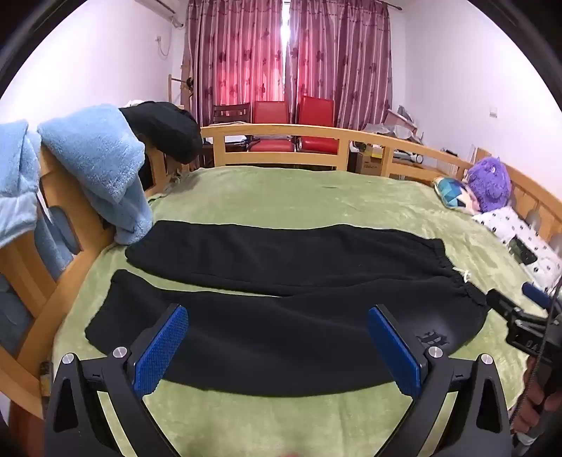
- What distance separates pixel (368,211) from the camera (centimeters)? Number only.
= 76.9
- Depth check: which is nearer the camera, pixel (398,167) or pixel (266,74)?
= pixel (398,167)
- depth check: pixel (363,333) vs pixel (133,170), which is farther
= pixel (133,170)
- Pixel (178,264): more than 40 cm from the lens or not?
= Yes.
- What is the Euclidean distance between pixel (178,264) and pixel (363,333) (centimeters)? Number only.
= 43.3
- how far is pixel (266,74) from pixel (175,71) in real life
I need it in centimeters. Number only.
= 102.5
